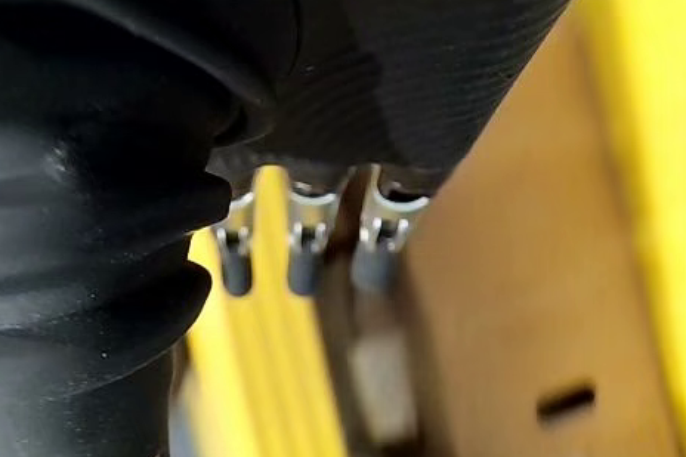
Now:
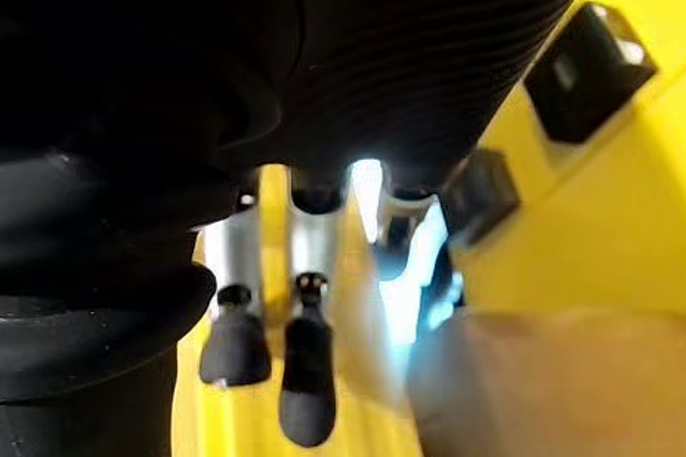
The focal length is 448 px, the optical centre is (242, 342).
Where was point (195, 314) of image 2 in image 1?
on the gripper
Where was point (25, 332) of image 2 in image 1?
on the gripper
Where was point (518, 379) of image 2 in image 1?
hidden
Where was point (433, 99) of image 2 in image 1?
on the gripper
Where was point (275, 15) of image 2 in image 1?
on the gripper
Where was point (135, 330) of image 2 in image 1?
on the gripper
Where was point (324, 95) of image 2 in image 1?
on the gripper
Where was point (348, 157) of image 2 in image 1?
on the gripper
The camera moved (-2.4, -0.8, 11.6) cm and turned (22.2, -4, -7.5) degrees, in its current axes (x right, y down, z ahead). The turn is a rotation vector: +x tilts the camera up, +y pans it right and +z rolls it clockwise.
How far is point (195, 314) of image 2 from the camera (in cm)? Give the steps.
In image 1: it moves with the camera, so can't triangulate
Estimated depth: about 7.0 cm
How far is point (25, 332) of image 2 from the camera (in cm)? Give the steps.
In image 1: it moves with the camera, so can't triangulate
Estimated depth: about 5.6 cm
